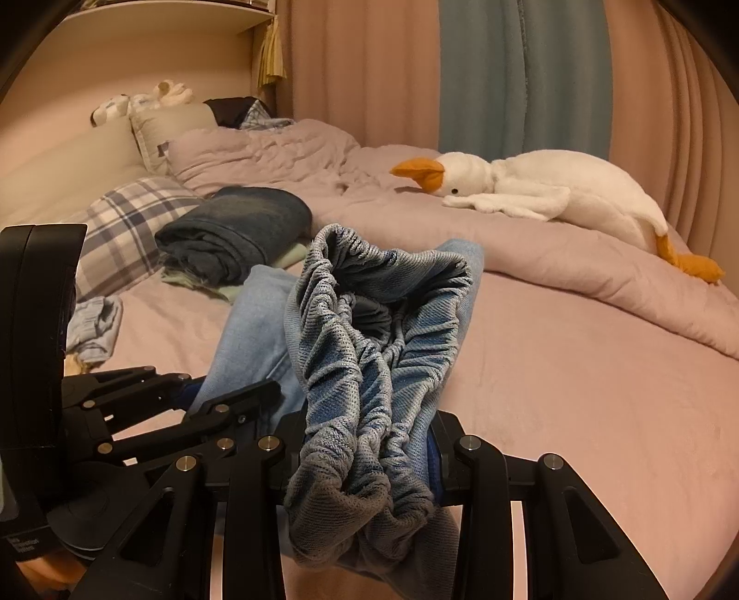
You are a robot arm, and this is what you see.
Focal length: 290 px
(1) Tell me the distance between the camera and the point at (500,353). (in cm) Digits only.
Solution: 25.8
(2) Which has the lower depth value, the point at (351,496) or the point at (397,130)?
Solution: point at (351,496)
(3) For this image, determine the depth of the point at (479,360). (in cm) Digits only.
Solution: 25.5
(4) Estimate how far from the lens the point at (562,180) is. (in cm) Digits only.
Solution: 43.3
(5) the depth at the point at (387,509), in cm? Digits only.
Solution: 6.7
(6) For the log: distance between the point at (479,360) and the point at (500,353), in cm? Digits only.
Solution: 2.5
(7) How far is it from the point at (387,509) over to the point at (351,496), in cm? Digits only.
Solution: 1.4
